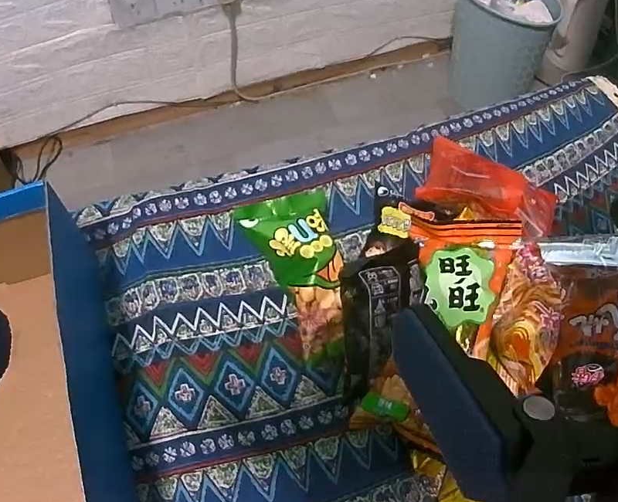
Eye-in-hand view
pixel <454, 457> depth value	86 millimetres.
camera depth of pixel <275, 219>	352 millimetres.
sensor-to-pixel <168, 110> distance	972 millimetres.
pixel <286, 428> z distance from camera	329 millimetres.
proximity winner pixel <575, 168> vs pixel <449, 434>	Pixel <449, 434>.
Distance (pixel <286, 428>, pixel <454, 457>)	261 millimetres.
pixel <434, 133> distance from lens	458 millimetres.
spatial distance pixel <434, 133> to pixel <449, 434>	410 millimetres.
